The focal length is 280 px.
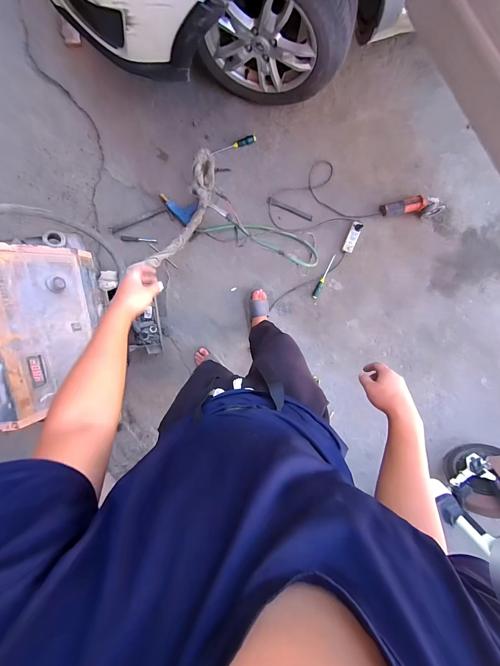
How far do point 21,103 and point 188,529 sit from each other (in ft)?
5.964

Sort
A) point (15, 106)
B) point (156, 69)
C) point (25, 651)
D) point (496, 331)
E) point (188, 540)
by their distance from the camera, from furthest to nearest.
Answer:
point (496, 331) → point (15, 106) → point (156, 69) → point (188, 540) → point (25, 651)

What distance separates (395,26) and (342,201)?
1.979ft

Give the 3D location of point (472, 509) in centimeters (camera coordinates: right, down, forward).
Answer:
(112.6, 89.4, 140.5)

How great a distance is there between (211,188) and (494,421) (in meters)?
2.116

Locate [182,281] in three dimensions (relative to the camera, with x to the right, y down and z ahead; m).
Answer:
(-0.341, -0.261, 1.395)

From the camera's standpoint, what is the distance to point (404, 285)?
1.493 metres

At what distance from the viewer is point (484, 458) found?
4.731 ft

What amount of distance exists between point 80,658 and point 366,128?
1.743m

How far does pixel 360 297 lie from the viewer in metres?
1.468

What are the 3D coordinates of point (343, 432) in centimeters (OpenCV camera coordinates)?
(51.9, 55.4, 153.9)

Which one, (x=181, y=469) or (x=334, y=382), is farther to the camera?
(x=334, y=382)

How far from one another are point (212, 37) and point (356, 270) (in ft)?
3.649

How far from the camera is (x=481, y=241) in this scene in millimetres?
1515

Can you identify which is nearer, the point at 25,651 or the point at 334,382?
the point at 25,651

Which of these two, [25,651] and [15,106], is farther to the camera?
[15,106]

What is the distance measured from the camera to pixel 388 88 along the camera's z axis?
129.3 centimetres

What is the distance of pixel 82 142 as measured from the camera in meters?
1.274

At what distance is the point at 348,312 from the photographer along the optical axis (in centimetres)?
146.8

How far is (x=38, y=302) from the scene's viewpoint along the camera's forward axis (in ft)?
2.008

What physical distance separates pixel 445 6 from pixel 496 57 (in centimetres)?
31.2

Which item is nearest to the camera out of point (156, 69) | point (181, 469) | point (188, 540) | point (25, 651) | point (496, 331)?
point (25, 651)

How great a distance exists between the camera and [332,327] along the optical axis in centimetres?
147.6
